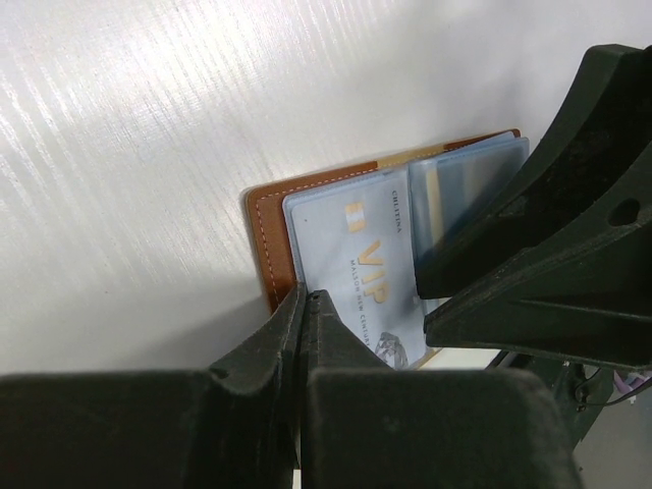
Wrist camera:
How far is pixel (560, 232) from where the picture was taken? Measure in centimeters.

Roughly 13.4 centimeters from the viewpoint.

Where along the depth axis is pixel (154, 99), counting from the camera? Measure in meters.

I'd estimate 0.117 meters.

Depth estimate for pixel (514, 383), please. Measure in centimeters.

Pixel (514, 383) sits about 3.4 centimeters away.

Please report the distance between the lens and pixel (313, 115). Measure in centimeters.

It's roughly 14.9 centimeters from the lens.

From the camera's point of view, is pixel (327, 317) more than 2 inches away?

yes

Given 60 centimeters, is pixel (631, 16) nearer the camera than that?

yes

